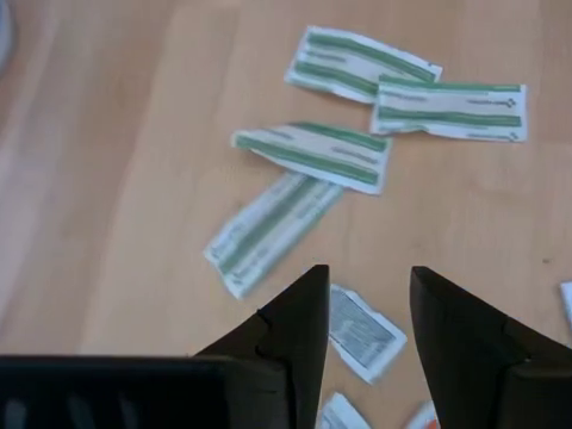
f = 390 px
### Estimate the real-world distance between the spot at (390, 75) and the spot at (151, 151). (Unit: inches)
Straight line: 5.9in.

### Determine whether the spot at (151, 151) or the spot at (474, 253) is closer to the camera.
The nearer one is the spot at (474, 253).

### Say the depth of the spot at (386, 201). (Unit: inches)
It's about 8.2in away.

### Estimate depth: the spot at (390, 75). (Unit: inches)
Somewhere near 8.7in.

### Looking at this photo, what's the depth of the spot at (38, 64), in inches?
Roughly 10.8in from the viewpoint.

